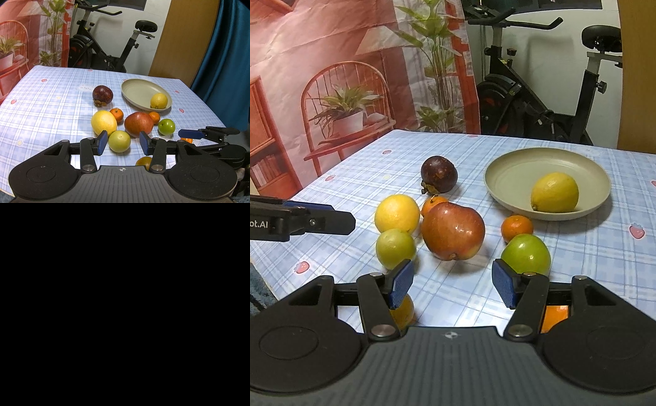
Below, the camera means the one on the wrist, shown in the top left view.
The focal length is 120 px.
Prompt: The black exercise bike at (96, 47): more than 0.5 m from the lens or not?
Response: Yes

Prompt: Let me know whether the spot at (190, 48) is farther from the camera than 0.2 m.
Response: Yes

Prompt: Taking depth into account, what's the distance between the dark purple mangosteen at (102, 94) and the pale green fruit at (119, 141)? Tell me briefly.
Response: Best guess: 0.143 m.

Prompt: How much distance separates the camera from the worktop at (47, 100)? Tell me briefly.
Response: 0.308 m, roughly.

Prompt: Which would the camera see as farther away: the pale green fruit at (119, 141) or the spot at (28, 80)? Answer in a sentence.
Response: The spot at (28, 80) is farther.

